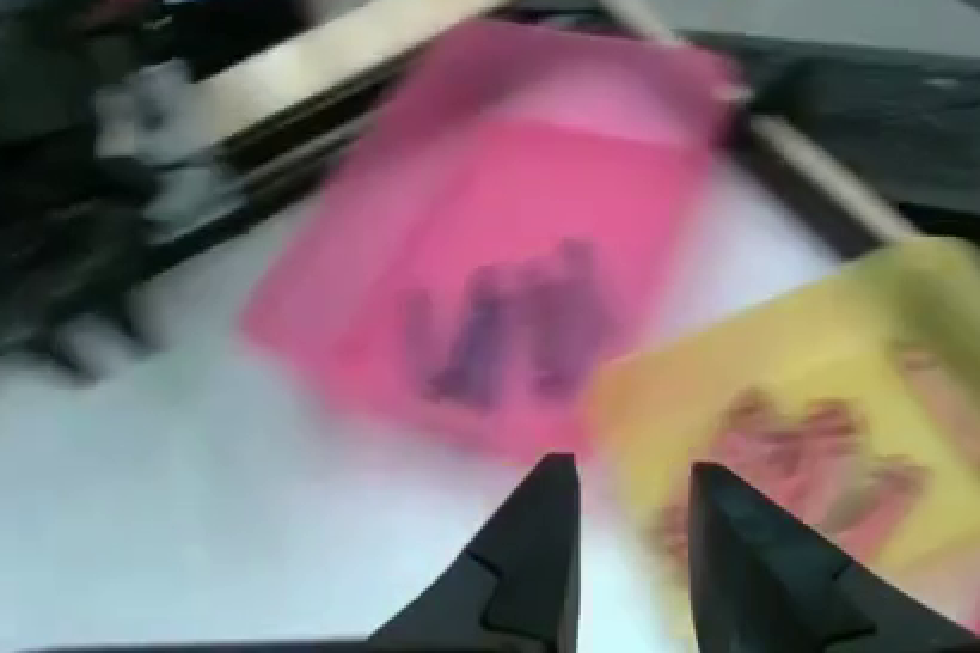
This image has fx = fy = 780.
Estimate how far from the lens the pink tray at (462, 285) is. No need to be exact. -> Approx. 46 cm.
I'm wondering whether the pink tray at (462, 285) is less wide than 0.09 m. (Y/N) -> N.
